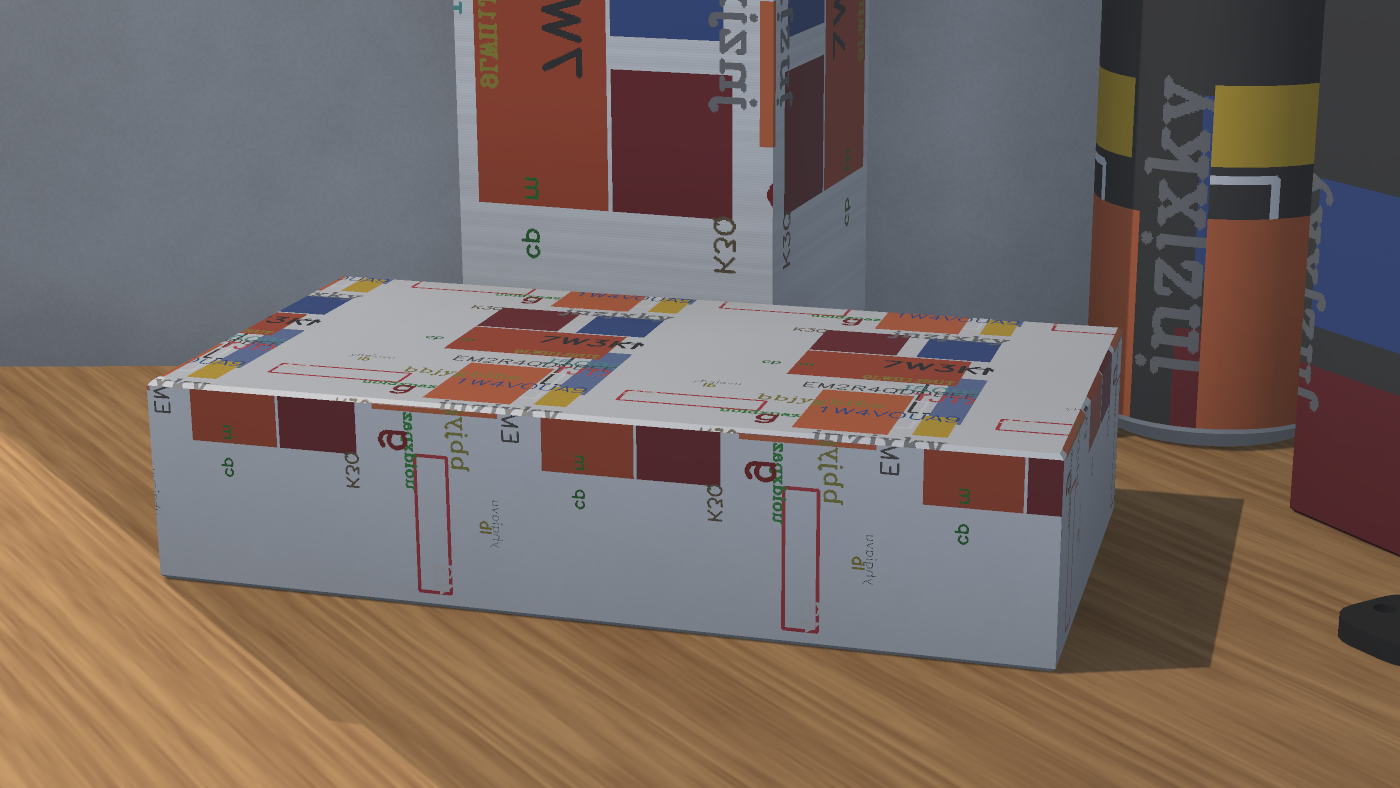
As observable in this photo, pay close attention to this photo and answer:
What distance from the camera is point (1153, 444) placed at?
1.638 feet

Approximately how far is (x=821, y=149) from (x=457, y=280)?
109mm

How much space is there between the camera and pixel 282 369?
1.383ft

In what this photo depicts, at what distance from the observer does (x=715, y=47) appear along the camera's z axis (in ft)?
1.498

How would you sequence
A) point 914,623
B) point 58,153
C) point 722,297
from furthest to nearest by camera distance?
point 58,153 → point 722,297 → point 914,623

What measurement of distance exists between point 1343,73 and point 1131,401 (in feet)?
0.318

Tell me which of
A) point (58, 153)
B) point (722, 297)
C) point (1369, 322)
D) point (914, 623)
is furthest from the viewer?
point (58, 153)

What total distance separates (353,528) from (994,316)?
0.199 metres

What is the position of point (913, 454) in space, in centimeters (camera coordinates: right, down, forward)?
(3.4, 1.0, 37.8)

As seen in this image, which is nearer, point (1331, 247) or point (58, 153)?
point (1331, 247)

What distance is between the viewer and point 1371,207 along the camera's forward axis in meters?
0.426

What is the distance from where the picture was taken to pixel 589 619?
0.403 m

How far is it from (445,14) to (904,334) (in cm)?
15.5

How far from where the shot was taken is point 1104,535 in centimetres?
44.5

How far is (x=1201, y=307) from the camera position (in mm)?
486

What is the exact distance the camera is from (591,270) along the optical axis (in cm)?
47.9

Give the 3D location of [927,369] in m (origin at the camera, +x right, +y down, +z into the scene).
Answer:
(0.041, -0.004, 0.420)

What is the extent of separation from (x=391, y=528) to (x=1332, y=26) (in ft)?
0.634

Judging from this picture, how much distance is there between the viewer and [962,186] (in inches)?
21.54

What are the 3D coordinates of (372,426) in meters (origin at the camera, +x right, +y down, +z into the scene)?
(-0.056, 0.006, 0.405)

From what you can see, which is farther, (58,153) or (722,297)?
(58,153)

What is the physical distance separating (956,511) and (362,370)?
0.112 meters
